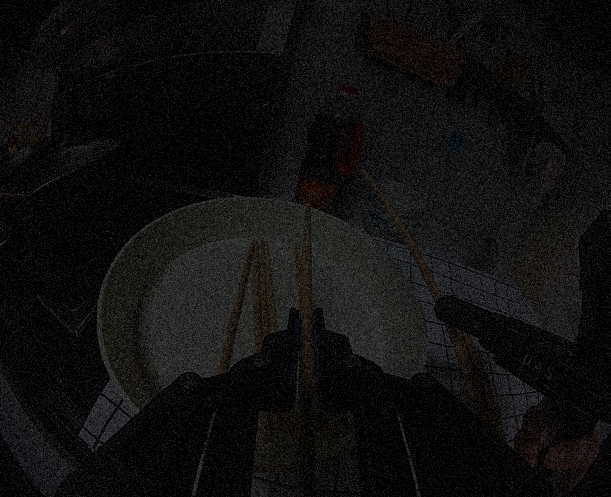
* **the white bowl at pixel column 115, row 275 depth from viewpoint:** 0.152m.
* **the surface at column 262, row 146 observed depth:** 0.383m.
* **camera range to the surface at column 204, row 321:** 0.202m.
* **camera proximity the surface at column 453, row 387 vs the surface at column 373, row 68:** The surface at column 453, row 387.
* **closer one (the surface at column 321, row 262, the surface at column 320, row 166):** The surface at column 321, row 262.
